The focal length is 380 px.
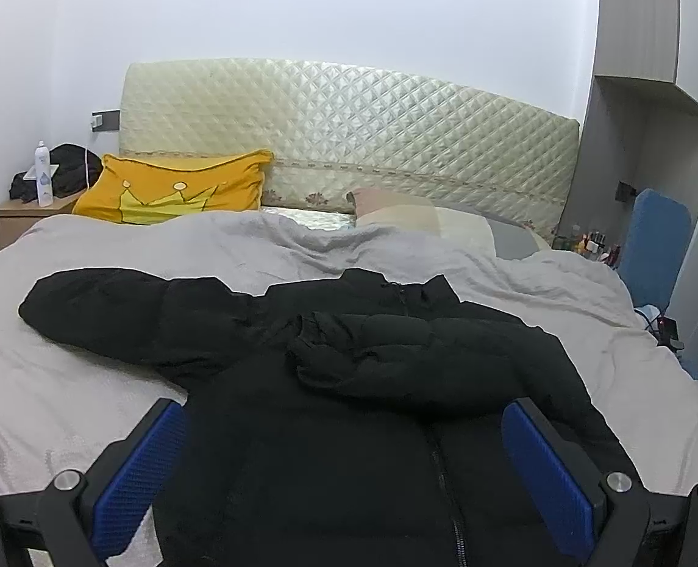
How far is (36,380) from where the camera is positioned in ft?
1.240

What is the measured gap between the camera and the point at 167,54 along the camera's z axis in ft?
3.498

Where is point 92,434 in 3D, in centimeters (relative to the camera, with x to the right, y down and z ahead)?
(-29.8, 17.3, 33.5)

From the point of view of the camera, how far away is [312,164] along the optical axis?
47.41 inches

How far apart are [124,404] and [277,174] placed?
3.170 feet

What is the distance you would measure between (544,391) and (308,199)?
1.007 metres

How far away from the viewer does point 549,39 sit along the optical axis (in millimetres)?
1076

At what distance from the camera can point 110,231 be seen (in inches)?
30.91

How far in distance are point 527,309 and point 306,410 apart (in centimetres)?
58.0

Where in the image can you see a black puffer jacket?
(347,440)

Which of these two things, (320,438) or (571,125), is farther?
(571,125)

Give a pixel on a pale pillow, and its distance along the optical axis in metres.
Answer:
(408,208), 1.048 metres

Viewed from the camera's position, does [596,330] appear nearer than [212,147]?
Yes

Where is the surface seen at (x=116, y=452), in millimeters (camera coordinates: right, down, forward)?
(-59, 43, 75)

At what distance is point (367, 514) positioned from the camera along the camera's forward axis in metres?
0.266

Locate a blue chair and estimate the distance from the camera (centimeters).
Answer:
(658, 245), 93.0 centimeters

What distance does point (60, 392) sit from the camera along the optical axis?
37.3 centimetres

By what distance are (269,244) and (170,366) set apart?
395 millimetres

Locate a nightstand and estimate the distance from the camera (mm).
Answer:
(30, 214), 905 mm

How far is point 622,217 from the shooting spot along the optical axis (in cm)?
132.8

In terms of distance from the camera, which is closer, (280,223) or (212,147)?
(280,223)

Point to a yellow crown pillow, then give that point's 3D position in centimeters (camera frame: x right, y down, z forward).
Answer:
(177, 190), at (-51.1, -28.0, 101.5)

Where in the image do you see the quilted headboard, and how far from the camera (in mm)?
(347, 135), 1174 mm
